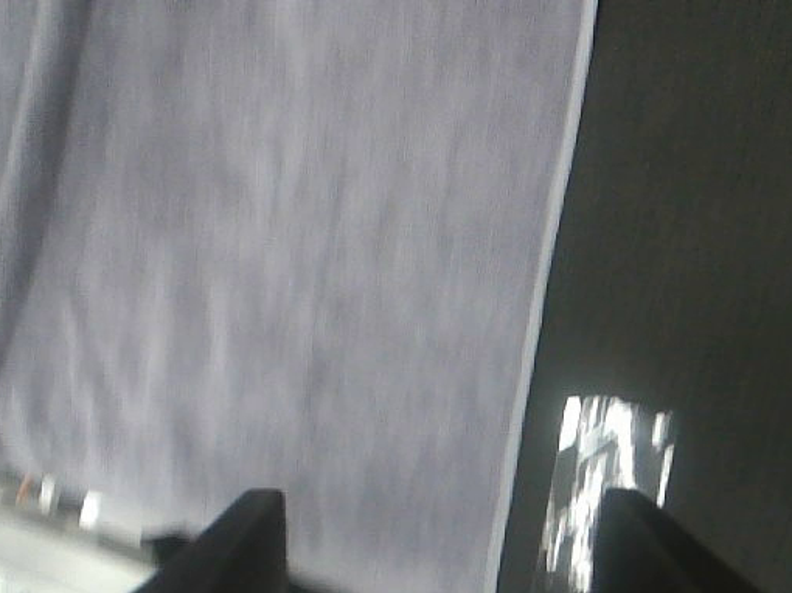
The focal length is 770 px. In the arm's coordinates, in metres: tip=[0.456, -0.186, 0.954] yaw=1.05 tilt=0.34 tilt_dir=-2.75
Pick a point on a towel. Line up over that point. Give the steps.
Towel: pixel (284, 233)
Spot straight below the gripper: (562, 346)
Error right in the image ~ -0.123 m
Error up in the image ~ 0.044 m
Image right, in the arm's axes = (cos(yaw), sin(yaw)) = (cos(1.05), sin(1.05)) = (0.498, 0.867)
Image up, in the arm's axes = (-sin(yaw), cos(yaw)) = (-0.867, 0.498)
Move = error right * image right + error up * image up = -0.123 * (0.498, 0.867) + 0.044 * (-0.867, 0.498) = (-0.099, -0.085) m
Goal = tip + move = (0.456, -0.186) + (-0.099, -0.085) = (0.357, -0.271) m
Distance to move = sqrt((-0.099)**2 + (-0.085)**2) = 0.130 m
Lined up before the move (within 0.02 m)? 0.130 >= 0.02, so no
